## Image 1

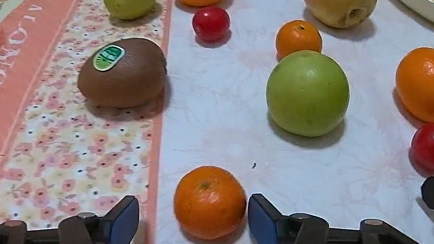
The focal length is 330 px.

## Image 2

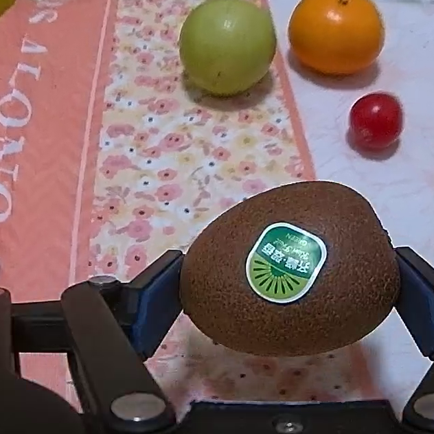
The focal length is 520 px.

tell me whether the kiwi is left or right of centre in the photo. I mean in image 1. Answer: Left.
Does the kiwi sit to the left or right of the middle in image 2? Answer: Right.
